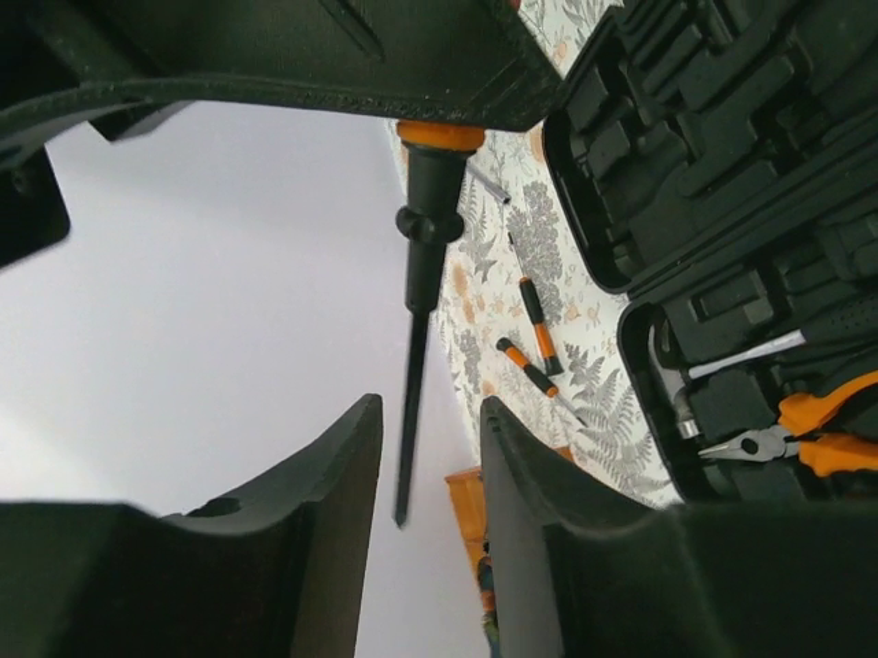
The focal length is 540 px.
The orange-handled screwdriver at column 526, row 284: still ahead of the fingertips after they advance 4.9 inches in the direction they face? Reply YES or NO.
YES
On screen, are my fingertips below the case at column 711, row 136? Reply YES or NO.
YES.
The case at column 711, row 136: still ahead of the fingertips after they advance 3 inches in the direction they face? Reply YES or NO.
YES
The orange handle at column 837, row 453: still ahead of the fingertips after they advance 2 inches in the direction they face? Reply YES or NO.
NO
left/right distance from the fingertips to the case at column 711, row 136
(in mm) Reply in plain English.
The TCP must translate sideways to align with the case at column 711, row 136, by 140 millimeters right.
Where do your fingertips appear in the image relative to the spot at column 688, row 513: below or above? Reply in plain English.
In the image, the fingertips are above the spot at column 688, row 513.
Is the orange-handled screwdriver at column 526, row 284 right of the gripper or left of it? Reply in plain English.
With the gripper as reference, the orange-handled screwdriver at column 526, row 284 sits to the right.
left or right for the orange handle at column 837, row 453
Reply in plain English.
To reach the orange handle at column 837, row 453, the hand has to go right.
